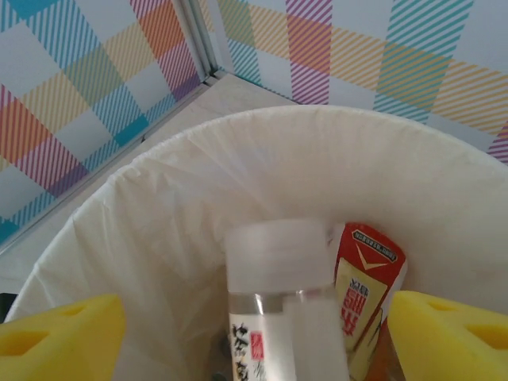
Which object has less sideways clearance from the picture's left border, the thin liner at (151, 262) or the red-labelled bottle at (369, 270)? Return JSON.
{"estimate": "the thin liner"}

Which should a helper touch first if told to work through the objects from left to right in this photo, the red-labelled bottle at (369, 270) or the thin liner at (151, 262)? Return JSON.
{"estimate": "the thin liner"}

